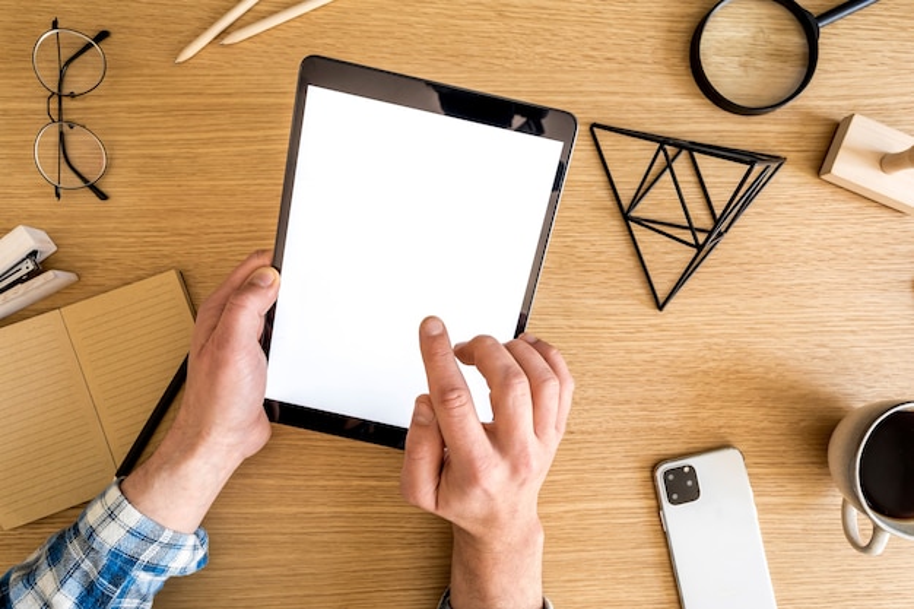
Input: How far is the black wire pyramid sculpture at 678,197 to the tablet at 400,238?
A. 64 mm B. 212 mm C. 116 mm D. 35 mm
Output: B
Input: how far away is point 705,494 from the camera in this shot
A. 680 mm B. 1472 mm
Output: A
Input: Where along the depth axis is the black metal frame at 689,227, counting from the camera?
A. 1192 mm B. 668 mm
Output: B
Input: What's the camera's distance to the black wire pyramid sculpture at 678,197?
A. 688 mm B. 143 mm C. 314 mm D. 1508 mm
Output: A
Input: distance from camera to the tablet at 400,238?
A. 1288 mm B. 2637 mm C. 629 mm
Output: C
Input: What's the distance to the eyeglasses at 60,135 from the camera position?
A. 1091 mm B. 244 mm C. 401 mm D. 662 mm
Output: D
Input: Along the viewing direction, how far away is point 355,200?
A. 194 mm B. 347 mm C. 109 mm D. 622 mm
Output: D
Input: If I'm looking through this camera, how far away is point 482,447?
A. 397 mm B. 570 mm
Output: B
